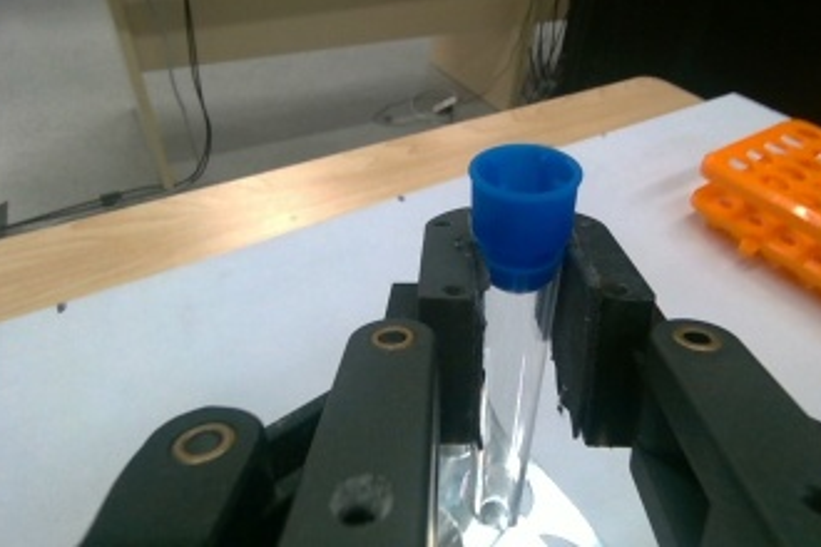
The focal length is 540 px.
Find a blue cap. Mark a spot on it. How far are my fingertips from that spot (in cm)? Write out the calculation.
Where the fingertips would meet: pixel (502, 258), depth: about 11.2 cm
Blue cap: pixel (511, 242), depth: about 9.2 cm
Forward = object depth - fingertip depth = 9.2 - 11.2 = -2.0 cm
Right of the fingertips: about 0.0 cm
Down from the fingertips: about -0.3 cm
Distance = sqrt(forward^2 + right^2 + down^2) = sqrt((-2.0)^2 + 0.0^2 + (-0.3)^2) = 2.0 cm
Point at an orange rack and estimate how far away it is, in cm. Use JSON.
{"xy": [794, 197], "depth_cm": 31.9}
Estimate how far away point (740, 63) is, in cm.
114.3
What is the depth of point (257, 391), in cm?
24.3
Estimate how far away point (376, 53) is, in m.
2.267
